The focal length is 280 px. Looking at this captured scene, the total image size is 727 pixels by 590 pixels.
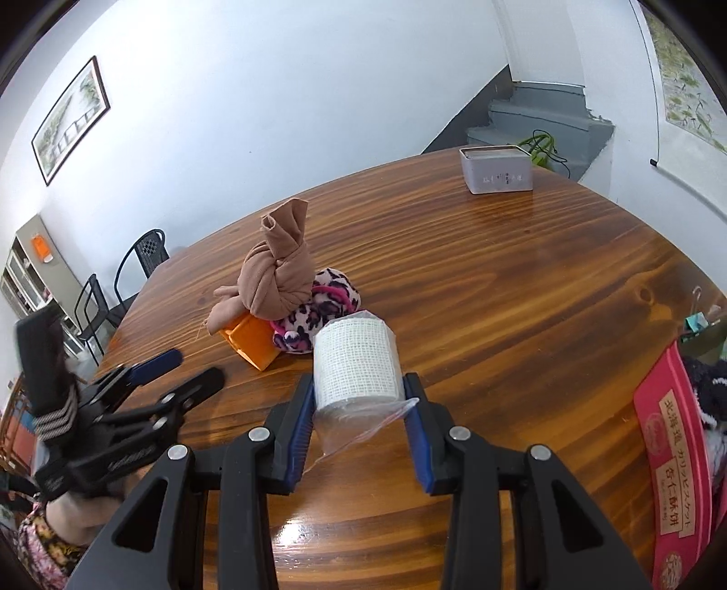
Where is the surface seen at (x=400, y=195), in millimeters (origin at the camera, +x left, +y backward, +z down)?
(-75, -448, -198)

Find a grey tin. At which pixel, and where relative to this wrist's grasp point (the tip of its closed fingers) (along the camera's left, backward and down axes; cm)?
(495, 170), offset (-20.7, -21.5, -24.6)

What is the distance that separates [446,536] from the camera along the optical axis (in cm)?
11.0

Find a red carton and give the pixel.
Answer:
[673, 445]

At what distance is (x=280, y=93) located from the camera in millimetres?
1278

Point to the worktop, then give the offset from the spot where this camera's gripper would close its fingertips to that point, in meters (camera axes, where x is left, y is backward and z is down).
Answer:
[523, 291], offset (-0.149, -0.091, -0.054)

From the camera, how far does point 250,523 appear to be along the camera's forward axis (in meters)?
0.045

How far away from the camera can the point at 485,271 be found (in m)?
0.253

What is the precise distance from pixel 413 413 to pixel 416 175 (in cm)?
52.6

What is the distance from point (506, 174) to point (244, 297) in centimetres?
39.6

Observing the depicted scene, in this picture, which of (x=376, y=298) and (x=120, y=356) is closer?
(x=376, y=298)

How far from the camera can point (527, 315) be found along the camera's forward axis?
20.0 centimetres

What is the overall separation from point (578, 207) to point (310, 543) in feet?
1.576

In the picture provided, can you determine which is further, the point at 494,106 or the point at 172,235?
the point at 172,235

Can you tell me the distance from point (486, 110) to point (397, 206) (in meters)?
1.769

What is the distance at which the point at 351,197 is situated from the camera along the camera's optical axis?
508 mm

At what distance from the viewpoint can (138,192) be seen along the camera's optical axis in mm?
1500

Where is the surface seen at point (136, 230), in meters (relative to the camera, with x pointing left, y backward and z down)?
(1.813, -1.696, -0.653)

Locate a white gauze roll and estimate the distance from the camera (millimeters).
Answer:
(357, 363), 102 millimeters

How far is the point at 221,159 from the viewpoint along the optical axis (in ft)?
4.931

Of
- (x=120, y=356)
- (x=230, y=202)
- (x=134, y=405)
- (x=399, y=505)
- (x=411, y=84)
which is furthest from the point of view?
(x=230, y=202)
